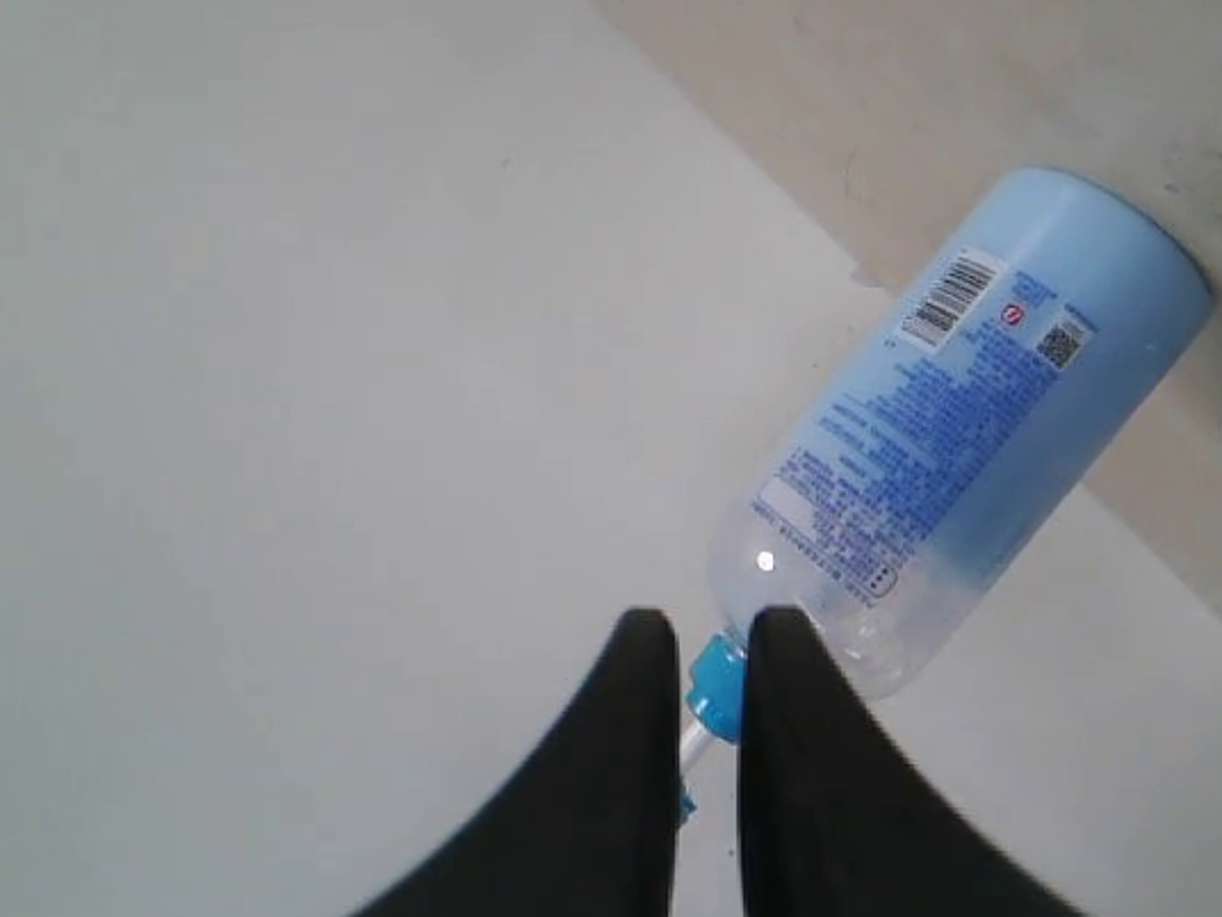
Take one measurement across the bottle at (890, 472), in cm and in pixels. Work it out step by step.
Actual size ≈ 8.4 cm
Endpoints: (812, 408), (1007, 569)
Size in the image = √((1007 - 812)² + (569 - 408)²) = 253 px
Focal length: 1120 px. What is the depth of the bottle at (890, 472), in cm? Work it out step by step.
Depth = focal length · actual size / size in the image = 1120 · 8.4 / 253 = 37.2 cm
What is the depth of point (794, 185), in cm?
65.4
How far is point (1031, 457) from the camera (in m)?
0.361
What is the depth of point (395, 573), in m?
0.625
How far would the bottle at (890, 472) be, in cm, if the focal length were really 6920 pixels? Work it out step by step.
Depth = focal length · actual size / size in the image = 6920 · 8.4 / 253 = 229.8 cm
